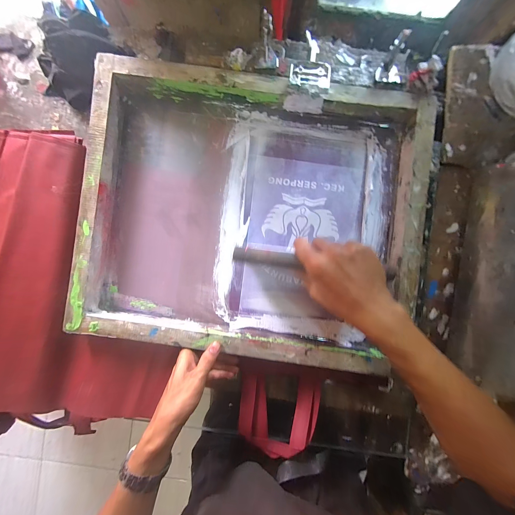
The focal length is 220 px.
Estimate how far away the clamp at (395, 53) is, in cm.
34.6
